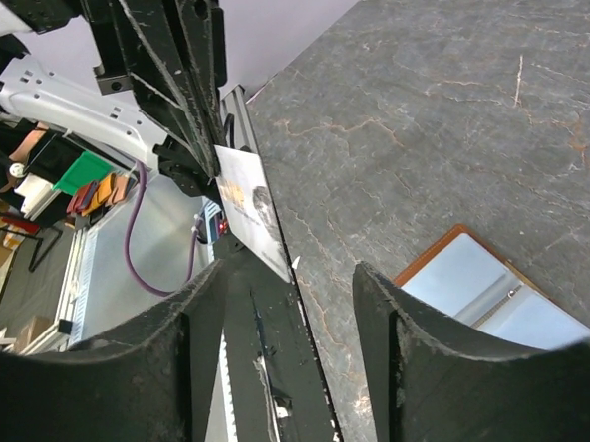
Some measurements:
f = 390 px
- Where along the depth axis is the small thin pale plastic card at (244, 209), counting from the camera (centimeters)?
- 18.4 centimetres
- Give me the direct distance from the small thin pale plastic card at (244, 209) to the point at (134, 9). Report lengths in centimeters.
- 10.5 centimetres
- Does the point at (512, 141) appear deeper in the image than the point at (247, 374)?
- no
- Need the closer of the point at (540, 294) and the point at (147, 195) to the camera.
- the point at (540, 294)
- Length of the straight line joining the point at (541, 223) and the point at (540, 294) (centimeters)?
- 6.2 centimetres
